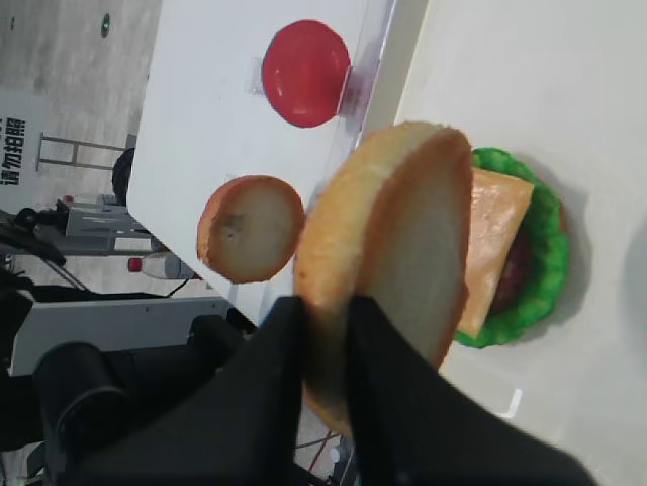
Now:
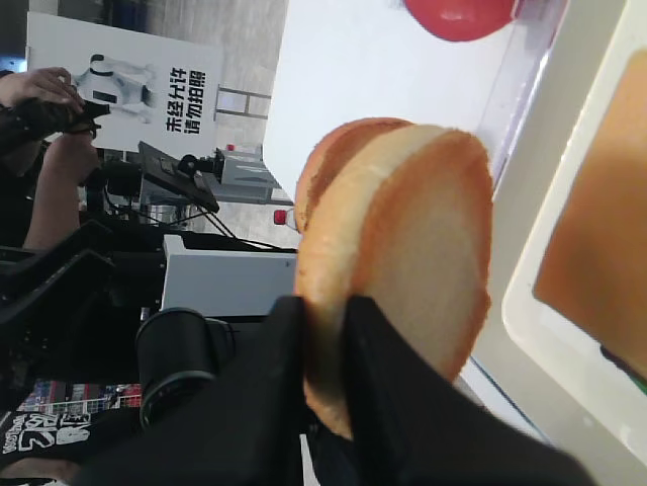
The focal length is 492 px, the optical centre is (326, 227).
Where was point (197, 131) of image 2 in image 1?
[16, 182]
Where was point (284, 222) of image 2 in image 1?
[140, 269]
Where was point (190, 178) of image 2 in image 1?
[29, 232]
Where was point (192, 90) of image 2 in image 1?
[10, 139]
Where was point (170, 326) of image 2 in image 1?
[67, 357]
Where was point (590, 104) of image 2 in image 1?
hidden
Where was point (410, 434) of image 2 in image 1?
on the gripper
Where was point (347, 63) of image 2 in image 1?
[212, 129]
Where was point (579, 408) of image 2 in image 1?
hidden
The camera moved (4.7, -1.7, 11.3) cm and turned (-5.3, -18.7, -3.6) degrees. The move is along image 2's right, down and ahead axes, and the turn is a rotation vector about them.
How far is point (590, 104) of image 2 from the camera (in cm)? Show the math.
Match in image 1: hidden, so can't triangulate
Estimated depth ~ 23.0 cm
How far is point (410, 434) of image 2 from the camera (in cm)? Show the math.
Match in image 1: it moves with the camera, so can't triangulate
Estimated depth ~ 6.3 cm
